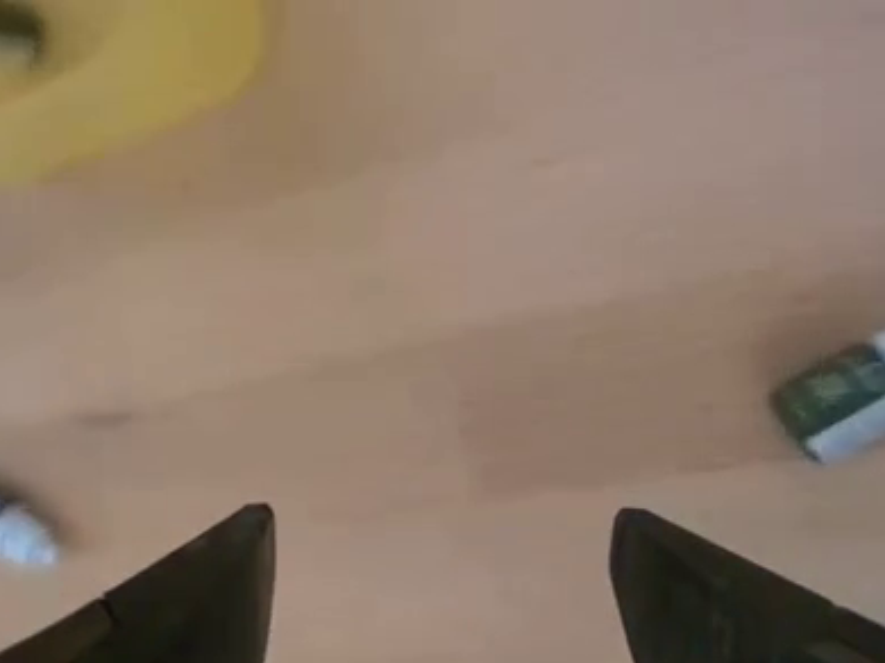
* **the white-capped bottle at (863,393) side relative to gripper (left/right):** right
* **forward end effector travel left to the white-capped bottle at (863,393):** 55 millimeters
